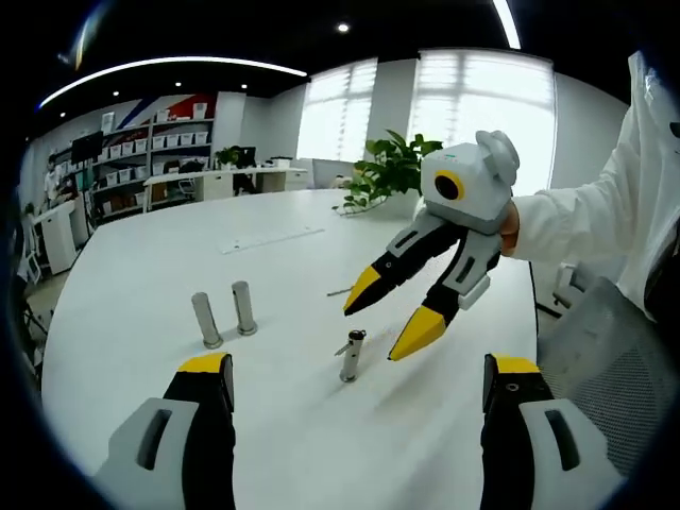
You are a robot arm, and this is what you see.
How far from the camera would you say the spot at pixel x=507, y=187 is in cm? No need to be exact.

15 cm

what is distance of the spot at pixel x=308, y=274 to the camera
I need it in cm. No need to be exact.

39 cm

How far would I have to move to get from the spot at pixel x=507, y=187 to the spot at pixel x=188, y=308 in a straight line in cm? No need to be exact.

40 cm

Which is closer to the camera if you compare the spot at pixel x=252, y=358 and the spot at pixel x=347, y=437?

the spot at pixel x=347, y=437

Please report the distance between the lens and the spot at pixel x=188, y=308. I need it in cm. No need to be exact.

25 cm

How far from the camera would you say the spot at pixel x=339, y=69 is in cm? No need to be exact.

289 cm

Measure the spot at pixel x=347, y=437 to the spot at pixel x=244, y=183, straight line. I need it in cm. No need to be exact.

411 cm

